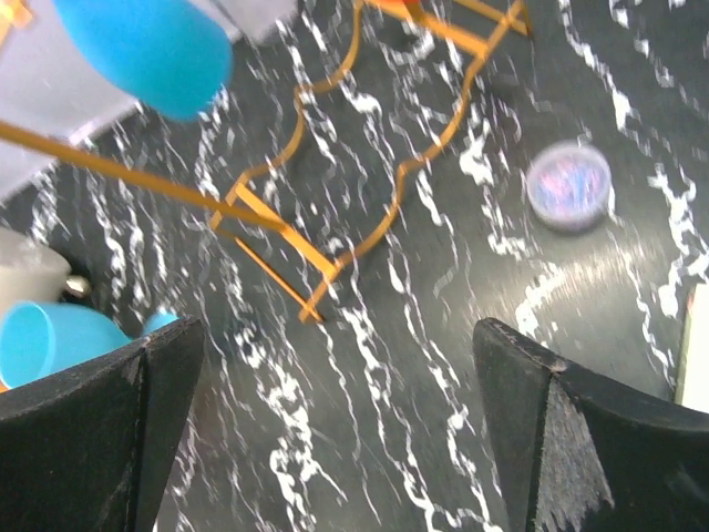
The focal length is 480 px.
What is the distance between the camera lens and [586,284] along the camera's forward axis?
15.38 inches

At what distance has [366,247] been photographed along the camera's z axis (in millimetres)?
479

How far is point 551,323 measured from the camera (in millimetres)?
399

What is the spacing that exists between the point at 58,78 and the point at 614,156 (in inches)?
25.21

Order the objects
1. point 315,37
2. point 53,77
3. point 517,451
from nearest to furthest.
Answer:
point 517,451, point 315,37, point 53,77

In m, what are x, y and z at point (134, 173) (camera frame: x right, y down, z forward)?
(-0.146, -0.062, 0.321)

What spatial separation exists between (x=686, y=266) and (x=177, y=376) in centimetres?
38.3

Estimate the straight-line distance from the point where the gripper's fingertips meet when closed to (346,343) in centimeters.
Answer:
33.4

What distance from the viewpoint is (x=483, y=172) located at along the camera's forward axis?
1.443 feet

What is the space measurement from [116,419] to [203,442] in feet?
1.613

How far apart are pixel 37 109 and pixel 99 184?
0.120 metres

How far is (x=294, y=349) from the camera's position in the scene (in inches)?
19.83

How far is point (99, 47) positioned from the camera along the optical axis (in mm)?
301

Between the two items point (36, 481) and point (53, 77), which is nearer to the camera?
point (36, 481)

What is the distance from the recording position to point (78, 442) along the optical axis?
0.269 ft

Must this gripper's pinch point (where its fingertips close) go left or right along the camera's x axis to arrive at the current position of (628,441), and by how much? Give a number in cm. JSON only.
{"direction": "right", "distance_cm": 4.4}

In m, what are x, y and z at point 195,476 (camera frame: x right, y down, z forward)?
(-0.180, 0.237, 0.540)

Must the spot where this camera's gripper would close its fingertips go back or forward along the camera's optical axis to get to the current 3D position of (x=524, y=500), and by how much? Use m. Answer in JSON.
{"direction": "back", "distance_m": 0.045}

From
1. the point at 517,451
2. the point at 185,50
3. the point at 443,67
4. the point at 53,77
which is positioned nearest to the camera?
the point at 517,451

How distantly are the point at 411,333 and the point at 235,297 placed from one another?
0.697 ft

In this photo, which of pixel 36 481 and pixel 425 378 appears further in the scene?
pixel 425 378

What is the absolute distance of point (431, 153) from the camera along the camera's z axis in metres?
0.459

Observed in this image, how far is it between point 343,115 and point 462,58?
0.132 meters

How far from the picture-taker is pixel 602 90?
404mm

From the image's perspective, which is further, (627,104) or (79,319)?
(79,319)

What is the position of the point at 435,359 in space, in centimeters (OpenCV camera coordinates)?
(7.4, 8.6, 43.7)

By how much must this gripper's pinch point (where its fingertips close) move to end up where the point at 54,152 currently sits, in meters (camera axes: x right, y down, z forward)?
(-0.164, -0.084, 0.124)
